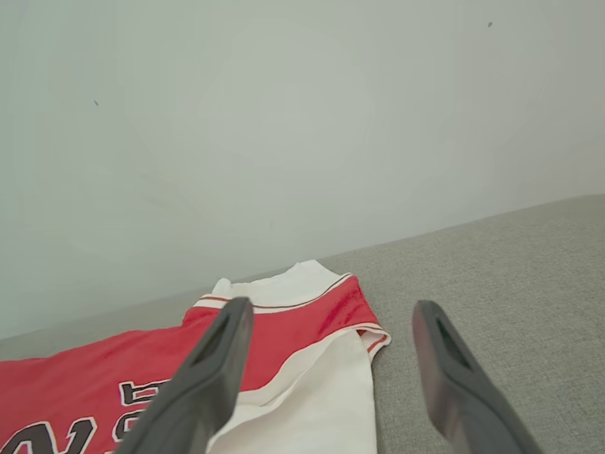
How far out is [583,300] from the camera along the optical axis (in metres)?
0.267

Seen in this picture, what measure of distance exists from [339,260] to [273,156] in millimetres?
256

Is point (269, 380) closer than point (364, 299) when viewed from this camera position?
Yes

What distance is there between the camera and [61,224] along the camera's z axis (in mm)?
716

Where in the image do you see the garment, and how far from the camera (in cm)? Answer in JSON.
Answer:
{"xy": [56, 419], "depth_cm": 30.7}

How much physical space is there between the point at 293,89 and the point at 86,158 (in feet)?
1.101

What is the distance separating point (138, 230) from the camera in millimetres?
708

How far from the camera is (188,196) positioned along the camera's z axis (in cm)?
68.2

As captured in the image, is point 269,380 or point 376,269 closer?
point 269,380

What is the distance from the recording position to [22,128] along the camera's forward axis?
0.673 metres

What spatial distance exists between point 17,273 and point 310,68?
2.005 ft

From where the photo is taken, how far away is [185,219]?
2.277ft

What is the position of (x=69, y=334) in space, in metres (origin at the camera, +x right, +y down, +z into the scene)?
(-0.269, 0.124, 0.485)

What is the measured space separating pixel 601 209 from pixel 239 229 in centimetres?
50.3

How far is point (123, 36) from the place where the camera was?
0.622 meters

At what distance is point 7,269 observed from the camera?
0.753 metres

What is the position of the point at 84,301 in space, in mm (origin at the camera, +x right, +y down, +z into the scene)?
(-390, 135, 759)

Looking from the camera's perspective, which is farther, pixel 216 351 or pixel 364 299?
pixel 364 299
